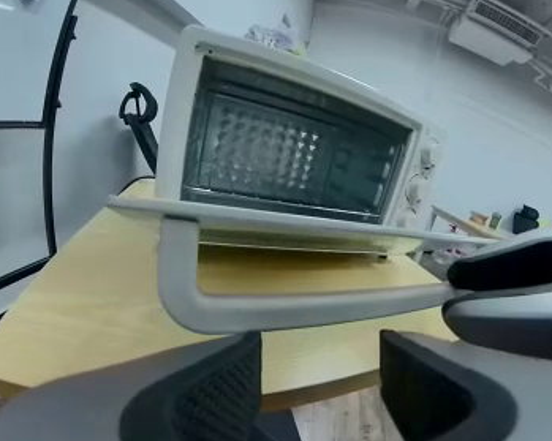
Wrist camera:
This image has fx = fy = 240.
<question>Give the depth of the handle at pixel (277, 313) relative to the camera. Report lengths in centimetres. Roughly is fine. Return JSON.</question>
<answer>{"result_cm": 11}</answer>
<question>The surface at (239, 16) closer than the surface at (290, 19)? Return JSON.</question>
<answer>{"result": true}</answer>
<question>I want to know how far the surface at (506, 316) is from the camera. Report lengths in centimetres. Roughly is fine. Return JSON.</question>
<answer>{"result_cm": 8}</answer>
